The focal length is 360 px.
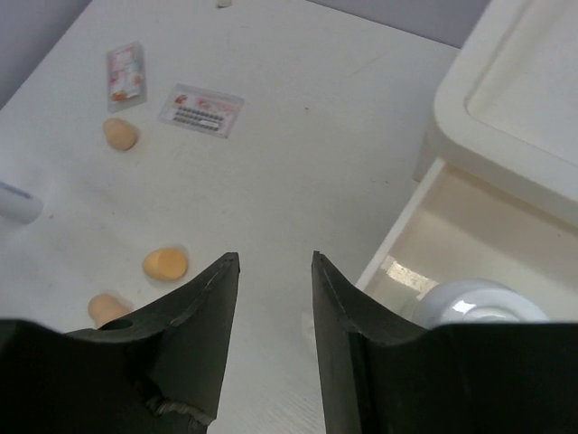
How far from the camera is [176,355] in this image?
0.228 feet

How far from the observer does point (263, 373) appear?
39.4cm

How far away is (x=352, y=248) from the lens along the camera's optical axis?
415 millimetres

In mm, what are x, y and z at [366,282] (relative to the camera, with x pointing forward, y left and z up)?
(185, -40, -31)

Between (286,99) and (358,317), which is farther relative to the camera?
(286,99)

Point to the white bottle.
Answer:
(474,304)

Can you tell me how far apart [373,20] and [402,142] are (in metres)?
0.205

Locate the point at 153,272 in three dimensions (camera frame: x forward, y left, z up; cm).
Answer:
(42.6, 16.4, -6.1)

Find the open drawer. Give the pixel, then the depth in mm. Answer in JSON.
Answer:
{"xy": [470, 226], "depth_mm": 248}

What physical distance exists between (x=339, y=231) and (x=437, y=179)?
232mm

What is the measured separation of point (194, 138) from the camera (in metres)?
0.512

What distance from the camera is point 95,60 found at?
60.8 centimetres

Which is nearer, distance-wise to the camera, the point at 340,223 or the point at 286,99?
the point at 340,223

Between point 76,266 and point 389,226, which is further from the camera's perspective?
point 76,266

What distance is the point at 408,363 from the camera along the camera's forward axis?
1.56 inches

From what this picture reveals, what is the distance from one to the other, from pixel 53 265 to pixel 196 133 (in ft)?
0.911

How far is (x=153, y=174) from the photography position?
510 millimetres

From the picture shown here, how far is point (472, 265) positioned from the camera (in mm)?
243

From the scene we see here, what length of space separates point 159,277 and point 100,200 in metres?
0.177
